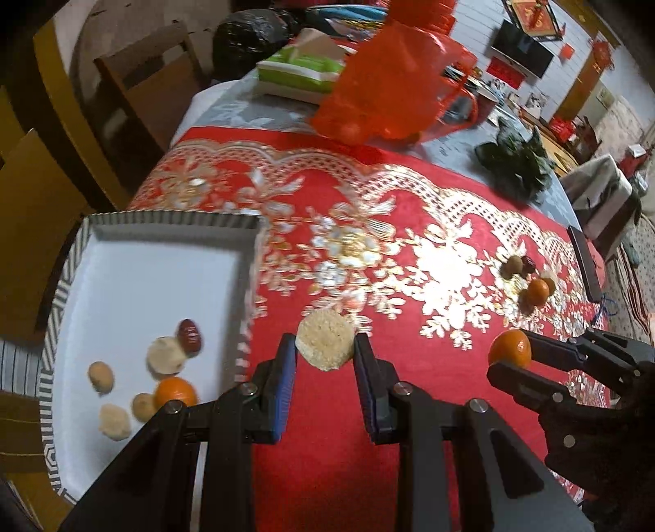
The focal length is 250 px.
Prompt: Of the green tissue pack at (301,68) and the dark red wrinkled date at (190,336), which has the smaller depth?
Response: the dark red wrinkled date

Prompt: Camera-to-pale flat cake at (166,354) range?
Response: 161 mm

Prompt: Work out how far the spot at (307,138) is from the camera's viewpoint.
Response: 307 mm

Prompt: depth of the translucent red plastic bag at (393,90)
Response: 225 mm

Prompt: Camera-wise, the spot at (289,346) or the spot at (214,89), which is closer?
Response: the spot at (289,346)

